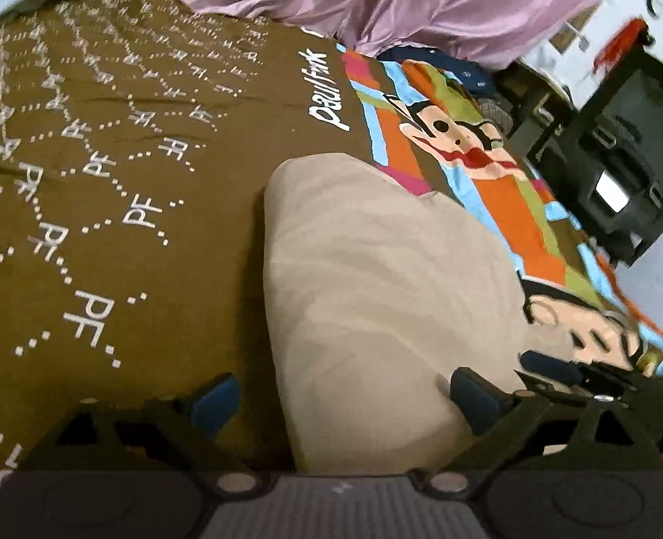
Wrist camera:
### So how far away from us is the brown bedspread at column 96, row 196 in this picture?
Along the camera's viewing axis, the brown bedspread at column 96, row 196 is 23.5cm out.

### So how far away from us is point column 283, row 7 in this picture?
Along the camera's viewing axis, point column 283, row 7 is 90.6cm out.

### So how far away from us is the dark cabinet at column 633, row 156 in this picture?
Along the camera's viewing axis, the dark cabinet at column 633, row 156 is 76.7cm out.

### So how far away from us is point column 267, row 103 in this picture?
Along the camera's viewing axis, point column 267, row 103 is 48.9cm out.

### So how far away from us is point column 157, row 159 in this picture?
Along the camera's viewing axis, point column 157, row 159 is 29.5cm out.

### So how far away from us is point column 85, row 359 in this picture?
Along the camera's viewing axis, point column 85, row 359 is 15.4cm out.

